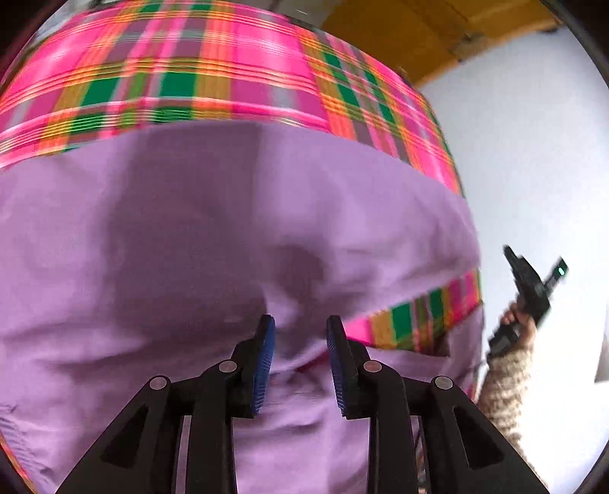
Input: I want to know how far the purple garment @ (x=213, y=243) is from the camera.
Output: Around 13 cm.
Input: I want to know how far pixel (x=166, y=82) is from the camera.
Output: Around 12 cm.
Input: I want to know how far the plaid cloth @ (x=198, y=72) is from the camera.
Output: Around 14 cm.
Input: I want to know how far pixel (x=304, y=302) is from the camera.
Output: Around 15 cm.
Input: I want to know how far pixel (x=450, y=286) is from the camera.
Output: Around 28 cm.
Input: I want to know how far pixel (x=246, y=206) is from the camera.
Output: Around 14 cm.
